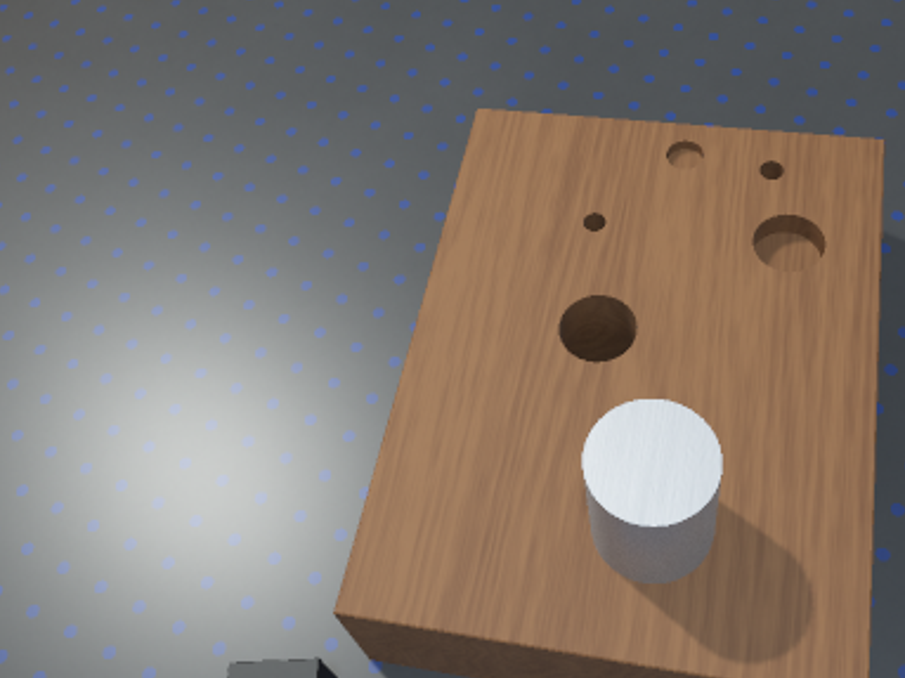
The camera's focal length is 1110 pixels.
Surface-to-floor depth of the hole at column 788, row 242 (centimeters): 1 cm
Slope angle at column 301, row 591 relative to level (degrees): 0°
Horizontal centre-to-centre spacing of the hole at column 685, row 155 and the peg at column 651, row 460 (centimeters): 14 cm
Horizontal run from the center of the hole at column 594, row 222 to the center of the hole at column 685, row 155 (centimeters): 4 cm
